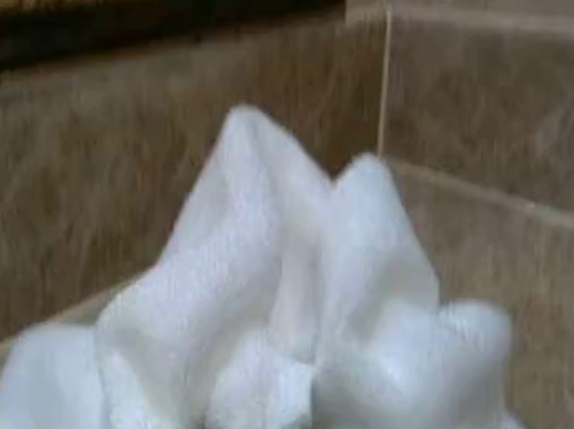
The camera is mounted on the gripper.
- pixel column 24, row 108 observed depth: 30.4 cm
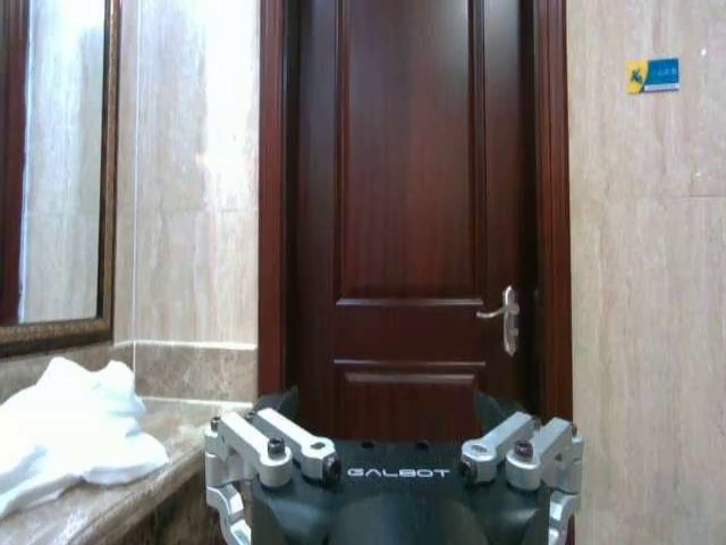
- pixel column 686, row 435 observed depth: 90.7 cm
